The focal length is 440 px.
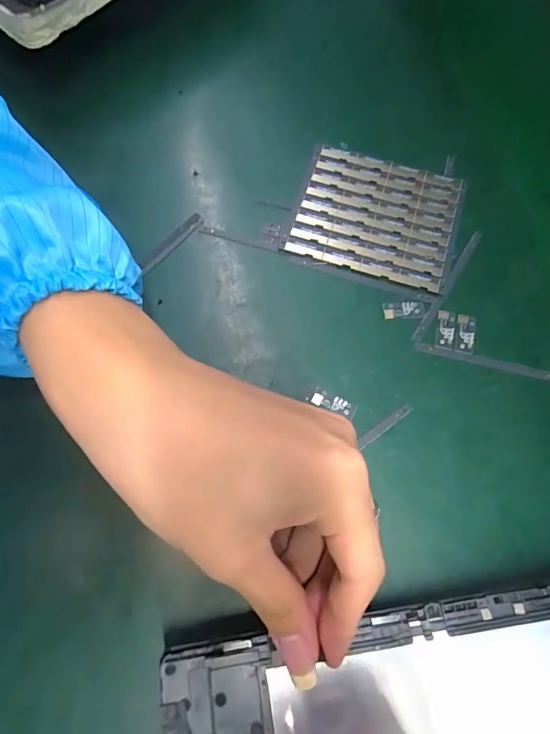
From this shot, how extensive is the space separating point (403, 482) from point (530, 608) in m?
0.078

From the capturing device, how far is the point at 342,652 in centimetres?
17.7

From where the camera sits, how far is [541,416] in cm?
25.8

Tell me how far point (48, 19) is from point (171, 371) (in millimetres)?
273

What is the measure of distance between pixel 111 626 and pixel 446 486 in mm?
189

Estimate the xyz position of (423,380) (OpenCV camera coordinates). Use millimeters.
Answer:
(89, 8, 263)

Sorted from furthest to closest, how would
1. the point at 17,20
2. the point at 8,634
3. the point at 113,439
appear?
the point at 17,20
the point at 8,634
the point at 113,439

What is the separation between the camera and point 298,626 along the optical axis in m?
0.176

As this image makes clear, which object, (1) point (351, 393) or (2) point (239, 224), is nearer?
(1) point (351, 393)

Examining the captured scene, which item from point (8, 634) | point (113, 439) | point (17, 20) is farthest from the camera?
point (17, 20)

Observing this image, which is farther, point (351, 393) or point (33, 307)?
point (351, 393)

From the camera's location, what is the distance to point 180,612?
0.224 m

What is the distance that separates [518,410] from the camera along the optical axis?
0.851 ft

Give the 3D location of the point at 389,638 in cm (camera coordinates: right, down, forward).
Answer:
(5.0, 12.0, 19.4)

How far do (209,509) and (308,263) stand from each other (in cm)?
18.3

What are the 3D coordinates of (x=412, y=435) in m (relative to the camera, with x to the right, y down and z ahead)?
(0.079, 0.039, 0.252)

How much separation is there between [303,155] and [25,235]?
0.704 feet

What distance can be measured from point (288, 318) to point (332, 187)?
0.105m

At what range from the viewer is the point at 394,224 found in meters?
0.297

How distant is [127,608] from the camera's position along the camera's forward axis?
0.223 meters

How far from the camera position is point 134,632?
21.8 centimetres

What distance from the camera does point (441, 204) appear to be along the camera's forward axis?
30.3 centimetres

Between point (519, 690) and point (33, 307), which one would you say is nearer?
point (33, 307)
